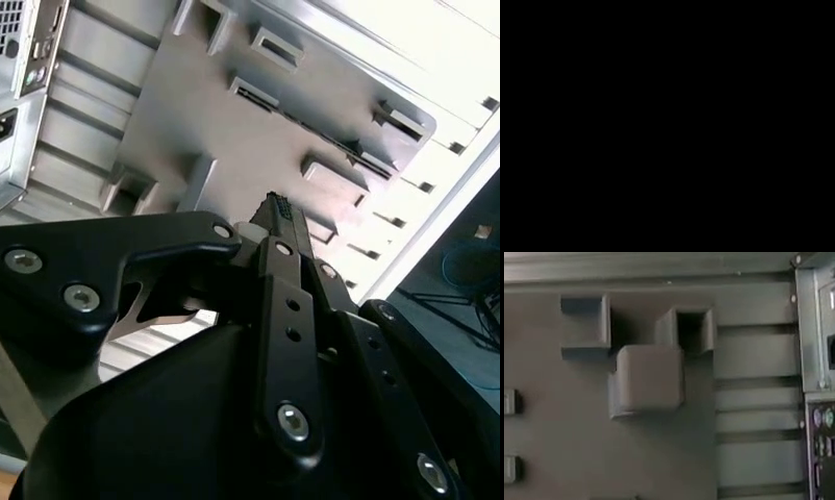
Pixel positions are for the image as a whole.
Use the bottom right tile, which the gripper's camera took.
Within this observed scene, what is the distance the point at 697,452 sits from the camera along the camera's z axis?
1.186 ft

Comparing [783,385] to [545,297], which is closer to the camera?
[545,297]

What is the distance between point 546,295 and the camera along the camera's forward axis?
34.8 centimetres

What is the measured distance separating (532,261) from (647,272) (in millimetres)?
86

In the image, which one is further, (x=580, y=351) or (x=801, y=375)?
(x=801, y=375)

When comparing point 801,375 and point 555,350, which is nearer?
point 555,350

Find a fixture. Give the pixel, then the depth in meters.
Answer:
(558,402), 0.343 meters

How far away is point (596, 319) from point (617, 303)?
0.021 m

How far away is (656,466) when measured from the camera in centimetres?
35.4

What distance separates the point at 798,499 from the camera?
1.245 feet

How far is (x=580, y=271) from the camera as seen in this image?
0.362 m

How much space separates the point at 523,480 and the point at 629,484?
0.250ft

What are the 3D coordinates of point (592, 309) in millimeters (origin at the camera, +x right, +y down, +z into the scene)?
(-54, -47, 347)

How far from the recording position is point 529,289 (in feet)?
1.156

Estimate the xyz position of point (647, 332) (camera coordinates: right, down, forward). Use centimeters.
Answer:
(-1.7, -3.2, 36.2)

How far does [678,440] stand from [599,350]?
0.291 feet

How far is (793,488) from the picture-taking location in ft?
1.259

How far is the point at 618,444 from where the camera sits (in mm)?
350
